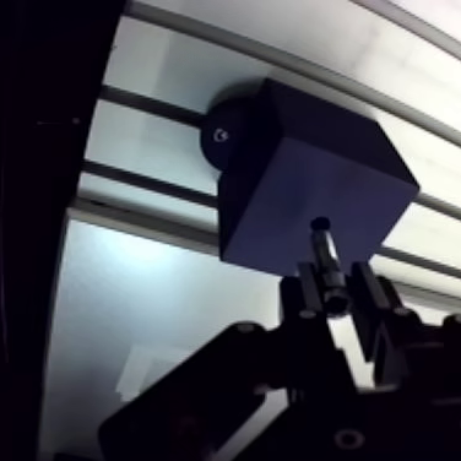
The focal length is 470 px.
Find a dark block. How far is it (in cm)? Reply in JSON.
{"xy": [316, 167], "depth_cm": 20.3}
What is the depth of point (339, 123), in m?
0.234
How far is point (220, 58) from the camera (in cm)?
23.5
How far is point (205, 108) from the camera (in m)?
0.253
